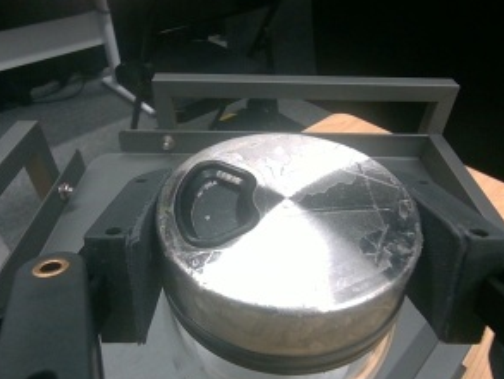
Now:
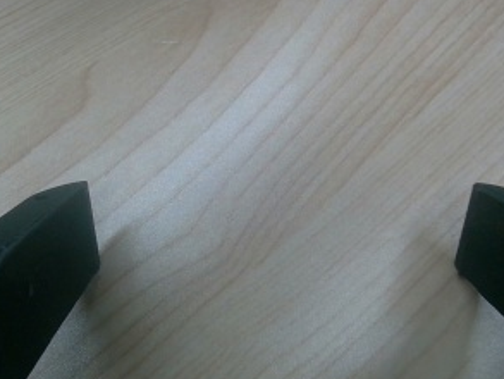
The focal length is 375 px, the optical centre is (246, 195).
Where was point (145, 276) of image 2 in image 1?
out of view
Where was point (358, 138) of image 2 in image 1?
out of view
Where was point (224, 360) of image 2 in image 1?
out of view
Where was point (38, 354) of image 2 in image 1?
on the gripper
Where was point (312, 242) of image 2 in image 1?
out of view
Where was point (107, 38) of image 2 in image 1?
out of view
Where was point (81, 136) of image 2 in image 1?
out of view
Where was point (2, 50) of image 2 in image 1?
out of view
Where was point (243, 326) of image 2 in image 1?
out of view
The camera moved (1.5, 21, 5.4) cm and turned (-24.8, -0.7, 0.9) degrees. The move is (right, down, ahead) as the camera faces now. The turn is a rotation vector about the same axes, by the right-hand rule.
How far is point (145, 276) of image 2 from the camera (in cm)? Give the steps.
In image 1: out of view, so can't triangulate
Depth ≈ 8.7 cm
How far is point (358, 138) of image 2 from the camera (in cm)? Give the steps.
In image 1: out of view, so can't triangulate
Depth ≈ 10.2 cm
